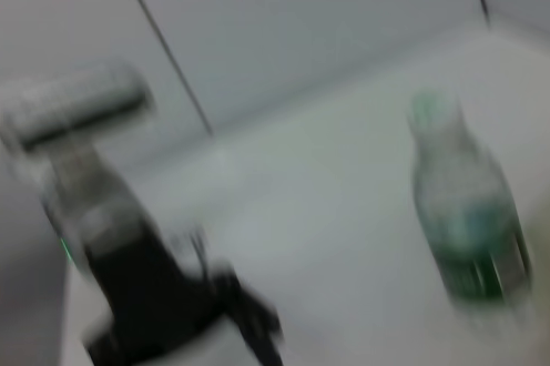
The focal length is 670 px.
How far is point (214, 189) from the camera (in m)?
0.727
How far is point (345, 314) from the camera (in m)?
0.506
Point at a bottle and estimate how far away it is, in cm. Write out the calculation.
Position in the image: (462, 199)
Edge pixels: (419, 220), (508, 186)
Span in the image = √((508 - 419)² + (220 - 186)²) = 95 px
Real span ≈ 5.9 cm
Distance = focal length · real span / span in the image = 670 · 5.9 / 95 = 41.6 cm
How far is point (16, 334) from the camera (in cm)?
93.8
